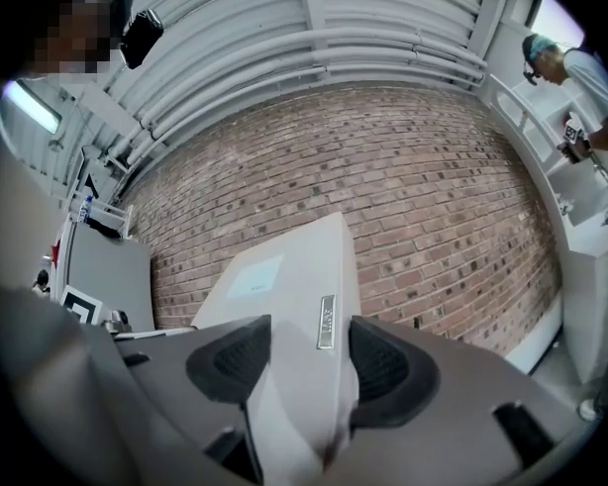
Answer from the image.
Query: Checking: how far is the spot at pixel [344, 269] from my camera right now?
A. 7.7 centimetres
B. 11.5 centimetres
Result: B
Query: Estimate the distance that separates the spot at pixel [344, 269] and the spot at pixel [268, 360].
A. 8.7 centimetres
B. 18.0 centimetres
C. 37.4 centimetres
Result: A
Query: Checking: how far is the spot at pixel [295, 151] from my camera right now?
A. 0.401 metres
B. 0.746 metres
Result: B
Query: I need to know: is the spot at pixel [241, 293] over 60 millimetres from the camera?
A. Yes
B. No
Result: A
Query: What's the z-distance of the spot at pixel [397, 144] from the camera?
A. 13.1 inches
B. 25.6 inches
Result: B
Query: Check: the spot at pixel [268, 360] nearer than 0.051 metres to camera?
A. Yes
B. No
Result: B
